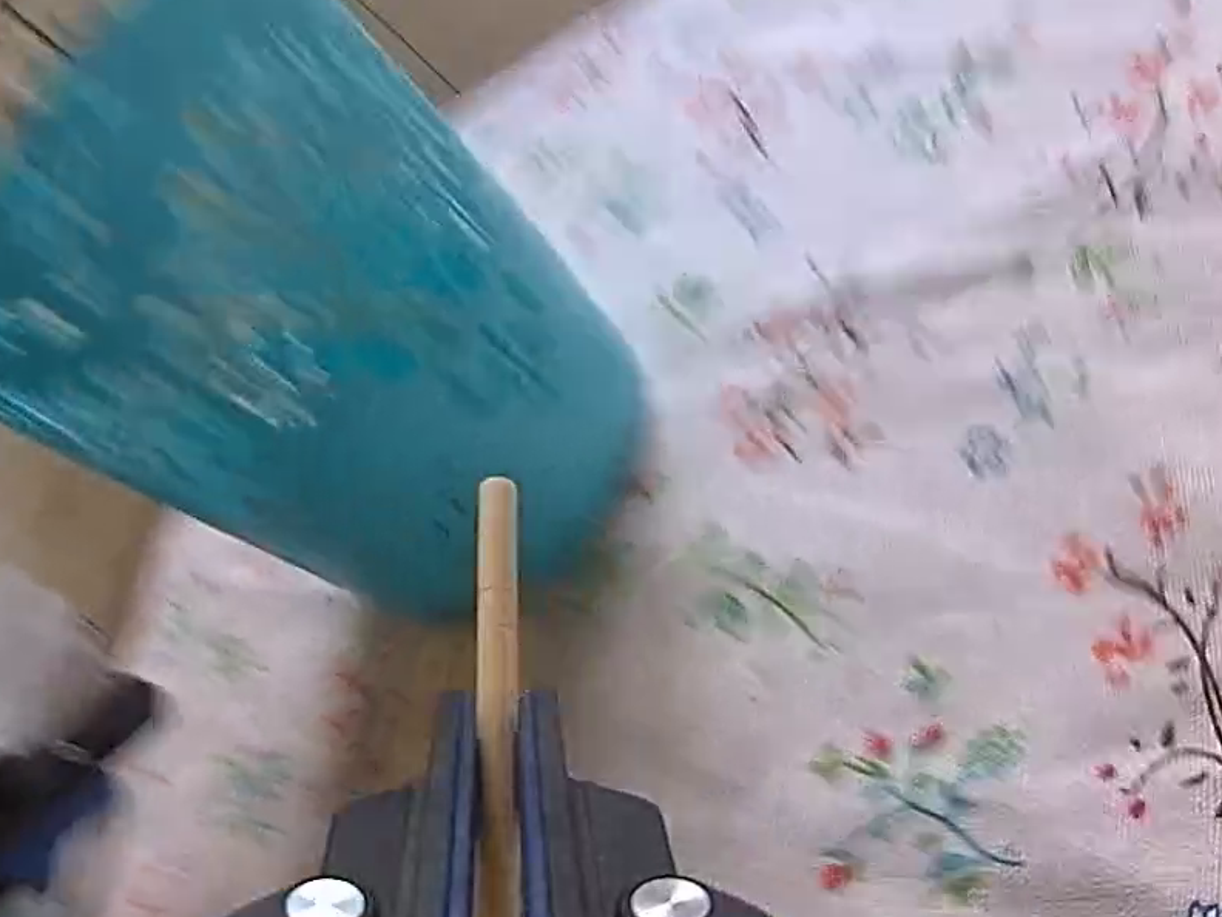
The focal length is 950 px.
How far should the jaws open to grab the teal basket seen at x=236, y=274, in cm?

11

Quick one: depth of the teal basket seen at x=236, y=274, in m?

0.17

